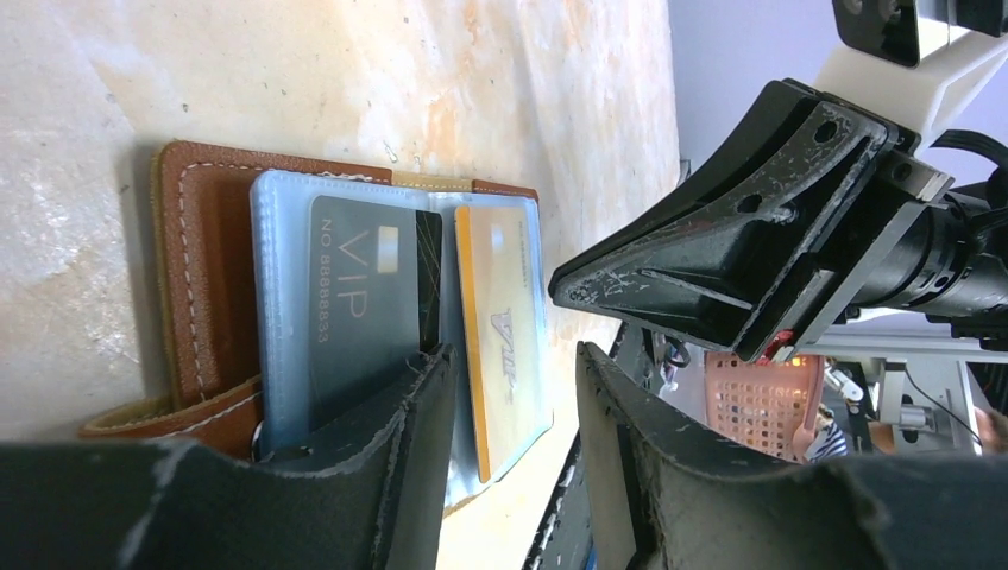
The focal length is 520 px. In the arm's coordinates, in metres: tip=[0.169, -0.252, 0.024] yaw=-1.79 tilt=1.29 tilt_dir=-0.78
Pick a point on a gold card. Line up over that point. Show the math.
Gold card: pixel (499, 343)
Spot straight below the gripper: (476, 350)
Offset right in the image ≈ 0.017 m
Offset up in the image ≈ 0.002 m
Image right, in the arm's axes = (cos(yaw), sin(yaw)) = (cos(-1.79), sin(-1.79)) = (-0.217, -0.976)
Image up, in the arm's axes = (-sin(yaw), cos(yaw)) = (0.976, -0.217)
Move = offset right × image right + offset up × image up = 0.017 × (-0.217, -0.976) + 0.002 × (0.976, -0.217) = (-0.002, -0.017) m
Goal = tip + move = (0.169, -0.252) + (-0.002, -0.017) = (0.167, -0.269) m
Length of the move = √((-0.002)² + (-0.017)²) = 0.017 m
Lined up to begin with (within 0.02 m)? 0.017 < 0.02, so yes
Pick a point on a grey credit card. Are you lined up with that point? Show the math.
Grey credit card: pixel (363, 309)
Spot straight below the gripper: (476, 350)
Offset right in the image ≈ -0.050 m
Offset up in the image ≈ 0.010 m
Image right, in the arm's axes = (cos(yaw), sin(yaw)) = (cos(-1.79), sin(-1.79)) = (-0.217, -0.976)
Image up, in the arm's axes = (-sin(yaw), cos(yaw)) = (0.976, -0.217)
Move = offset right × image right + offset up × image up = -0.050 × (-0.217, -0.976) + 0.010 × (0.976, -0.217) = (0.021, 0.047) m
Goal = tip + move = (0.169, -0.252) + (0.021, 0.047) = (0.190, -0.205) m
Length of the move = √(0.021² + 0.047²) = 0.051 m
Lined up (within 0.02 m)? 0.051 ≥ 0.02, so no
